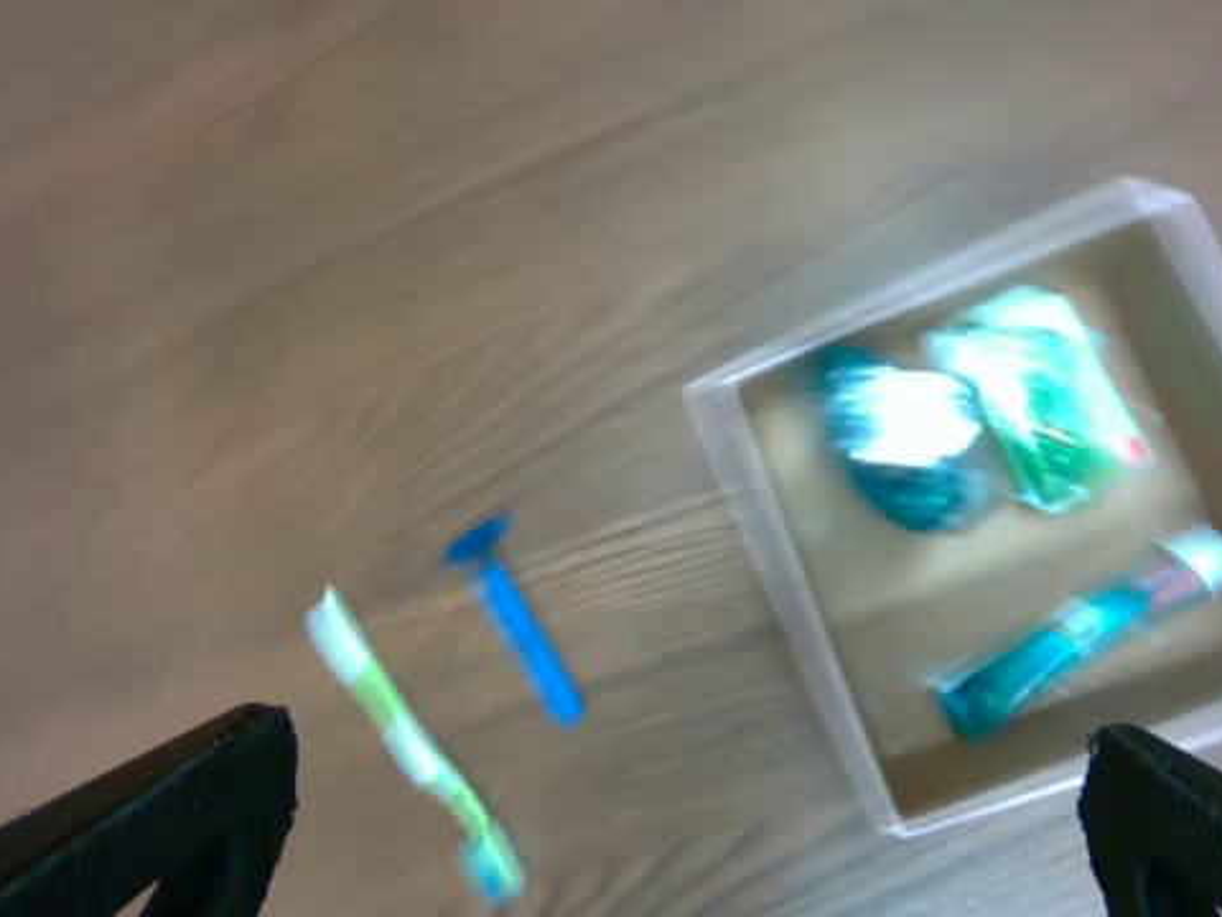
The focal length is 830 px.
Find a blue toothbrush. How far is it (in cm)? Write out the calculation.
Pixel: (469, 551)
Endpoints: (472, 531), (547, 709)
Size in the image = √((547 − 472)² + (709 − 531)²) = 193 px
True size ≈ 10.3 cm
Depth = focal length × true size / size in the image = 830 × 10.3 / 193 = 44.3 cm
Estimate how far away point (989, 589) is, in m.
0.398
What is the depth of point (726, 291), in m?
0.438
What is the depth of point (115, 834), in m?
0.067
